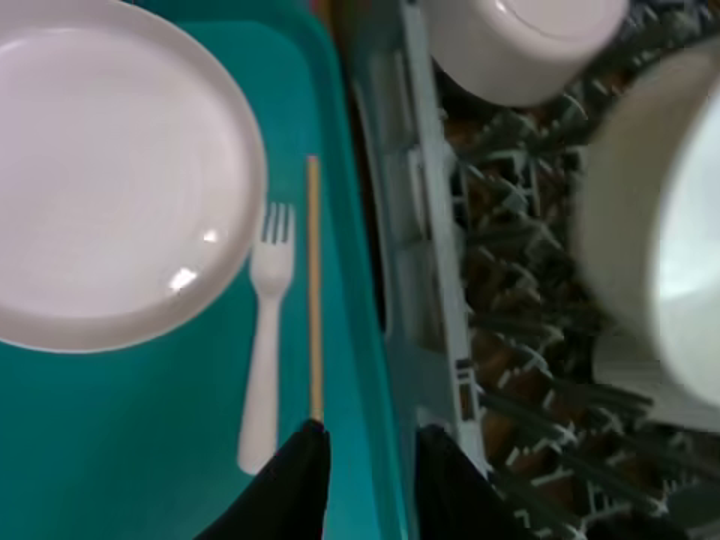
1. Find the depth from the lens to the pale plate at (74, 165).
26.8cm
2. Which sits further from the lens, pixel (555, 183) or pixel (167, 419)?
pixel (555, 183)
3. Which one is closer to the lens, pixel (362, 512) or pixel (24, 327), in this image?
pixel (24, 327)
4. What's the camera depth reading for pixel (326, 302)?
30.5cm
